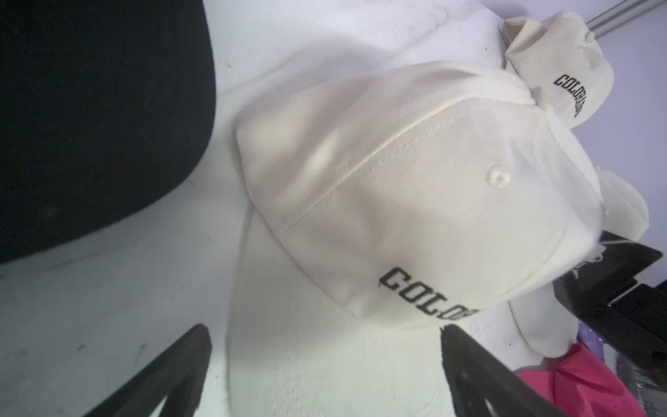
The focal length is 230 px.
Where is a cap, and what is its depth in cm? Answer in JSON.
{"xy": [425, 188], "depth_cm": 9.1}
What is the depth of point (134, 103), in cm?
8.7
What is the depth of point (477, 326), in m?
0.222
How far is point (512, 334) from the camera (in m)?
0.250
